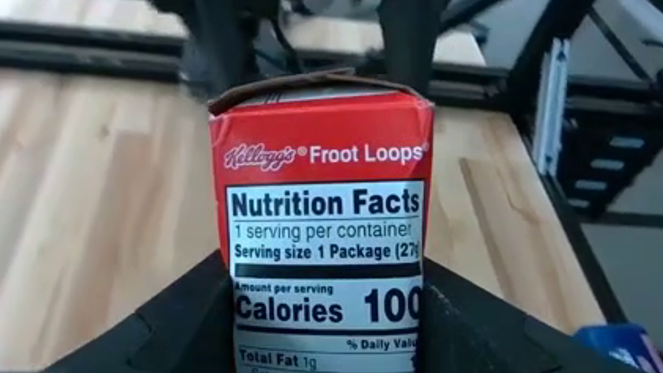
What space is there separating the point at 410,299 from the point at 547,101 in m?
0.609

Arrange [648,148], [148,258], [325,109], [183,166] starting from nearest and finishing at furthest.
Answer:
[325,109]
[148,258]
[183,166]
[648,148]

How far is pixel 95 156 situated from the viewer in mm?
509

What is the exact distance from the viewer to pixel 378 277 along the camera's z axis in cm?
8.9

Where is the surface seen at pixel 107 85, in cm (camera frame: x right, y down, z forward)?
(-26.8, -12.1, 58.4)

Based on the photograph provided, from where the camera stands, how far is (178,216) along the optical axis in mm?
483

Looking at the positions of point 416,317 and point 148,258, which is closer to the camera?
point 416,317

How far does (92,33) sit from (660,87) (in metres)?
0.766

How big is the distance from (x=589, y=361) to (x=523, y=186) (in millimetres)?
574

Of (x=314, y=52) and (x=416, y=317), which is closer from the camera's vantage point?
(x=416, y=317)

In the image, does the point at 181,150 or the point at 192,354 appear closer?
the point at 192,354

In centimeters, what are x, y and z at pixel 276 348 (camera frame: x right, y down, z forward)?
(-1.0, 2.9, 9.2)

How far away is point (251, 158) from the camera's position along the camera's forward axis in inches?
3.50

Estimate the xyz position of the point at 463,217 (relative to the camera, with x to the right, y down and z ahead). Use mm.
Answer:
(137, 33, 557)

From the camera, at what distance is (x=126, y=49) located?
617 mm

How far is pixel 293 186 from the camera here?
89 mm

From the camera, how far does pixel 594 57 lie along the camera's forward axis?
9.042ft

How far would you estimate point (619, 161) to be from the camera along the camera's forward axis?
77.1 cm

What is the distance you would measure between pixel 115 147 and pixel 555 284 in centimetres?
46.7

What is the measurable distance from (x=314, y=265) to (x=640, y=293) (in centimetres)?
192.1

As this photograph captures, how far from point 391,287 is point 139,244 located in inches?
16.13

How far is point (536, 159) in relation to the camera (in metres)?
0.641

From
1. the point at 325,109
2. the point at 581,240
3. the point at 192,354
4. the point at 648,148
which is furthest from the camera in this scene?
the point at 648,148
